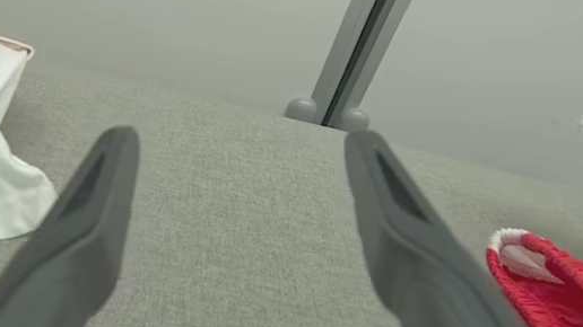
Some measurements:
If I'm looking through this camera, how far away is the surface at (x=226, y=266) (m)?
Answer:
Somewhere near 0.267 m.
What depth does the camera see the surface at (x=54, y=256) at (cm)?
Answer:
About 7.4 cm from the camera.
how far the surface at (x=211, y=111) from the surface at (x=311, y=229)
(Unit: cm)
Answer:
Around 12.5 cm.
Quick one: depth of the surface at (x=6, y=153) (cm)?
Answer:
Approximately 22.9 cm.
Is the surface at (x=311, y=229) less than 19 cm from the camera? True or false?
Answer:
False
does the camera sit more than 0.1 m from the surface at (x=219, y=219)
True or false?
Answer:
True
